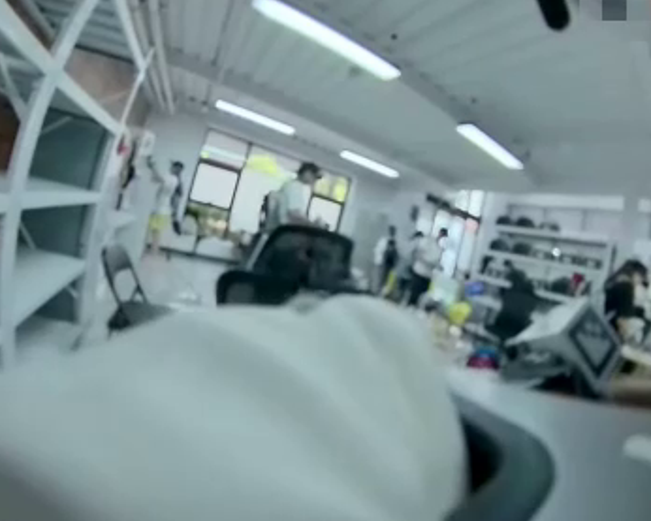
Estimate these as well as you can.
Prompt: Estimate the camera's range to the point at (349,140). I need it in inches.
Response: Roughly 155.5 inches from the viewpoint.

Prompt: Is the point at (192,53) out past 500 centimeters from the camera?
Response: Nope

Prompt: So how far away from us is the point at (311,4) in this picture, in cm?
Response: Around 174.3 centimeters.

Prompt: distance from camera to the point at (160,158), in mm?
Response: Close to 4236 millimeters.

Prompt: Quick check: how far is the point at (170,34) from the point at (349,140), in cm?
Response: Best guess: 275.7 centimeters.

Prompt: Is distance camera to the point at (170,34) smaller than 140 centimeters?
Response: Nope

